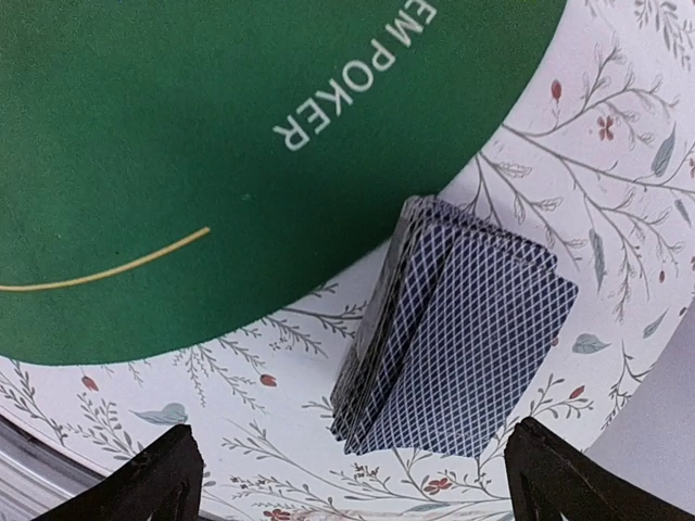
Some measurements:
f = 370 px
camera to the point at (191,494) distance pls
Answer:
3.4 in
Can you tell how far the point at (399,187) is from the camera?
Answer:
4.9 in
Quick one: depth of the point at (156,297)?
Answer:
4.8 in
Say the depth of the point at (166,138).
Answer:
4.2 in
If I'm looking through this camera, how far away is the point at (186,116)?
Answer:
4.2 in
